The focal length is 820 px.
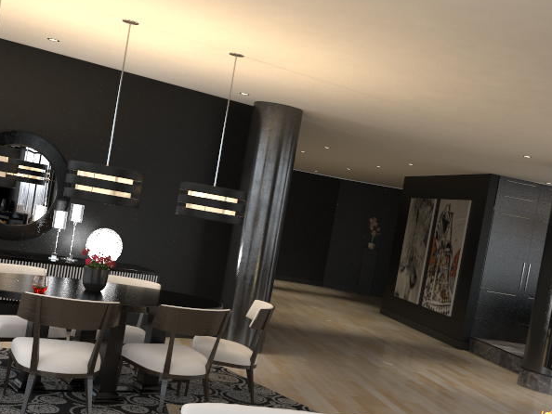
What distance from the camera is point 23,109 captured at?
8.11 meters

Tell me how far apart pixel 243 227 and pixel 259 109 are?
4.28ft

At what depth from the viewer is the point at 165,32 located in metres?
6.25

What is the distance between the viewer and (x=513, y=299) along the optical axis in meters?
12.5

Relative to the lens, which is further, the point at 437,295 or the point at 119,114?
the point at 437,295

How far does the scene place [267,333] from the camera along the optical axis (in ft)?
35.0

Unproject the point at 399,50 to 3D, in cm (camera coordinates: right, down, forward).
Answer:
(81, -102, 540)

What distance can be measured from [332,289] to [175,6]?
50.0ft

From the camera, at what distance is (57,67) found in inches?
325

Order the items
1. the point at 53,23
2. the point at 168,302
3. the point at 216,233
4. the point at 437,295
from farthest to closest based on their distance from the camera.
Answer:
the point at 437,295, the point at 216,233, the point at 53,23, the point at 168,302

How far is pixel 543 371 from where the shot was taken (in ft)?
31.2

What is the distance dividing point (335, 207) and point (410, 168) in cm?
643

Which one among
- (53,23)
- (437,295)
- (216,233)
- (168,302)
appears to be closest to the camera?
(168,302)

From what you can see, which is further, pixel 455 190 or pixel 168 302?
pixel 455 190

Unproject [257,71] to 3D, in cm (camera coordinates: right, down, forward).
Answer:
(-15, -116, 721)

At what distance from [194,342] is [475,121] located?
335cm

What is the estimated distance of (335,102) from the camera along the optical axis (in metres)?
8.13

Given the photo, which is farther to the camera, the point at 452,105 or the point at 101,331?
the point at 452,105

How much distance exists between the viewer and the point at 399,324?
571 inches

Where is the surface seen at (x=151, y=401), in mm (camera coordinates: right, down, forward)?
(-927, 1446, 6071)

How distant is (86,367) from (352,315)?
32.3 ft

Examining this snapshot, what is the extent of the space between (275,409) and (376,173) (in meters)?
13.6

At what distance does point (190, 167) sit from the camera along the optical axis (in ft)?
30.0
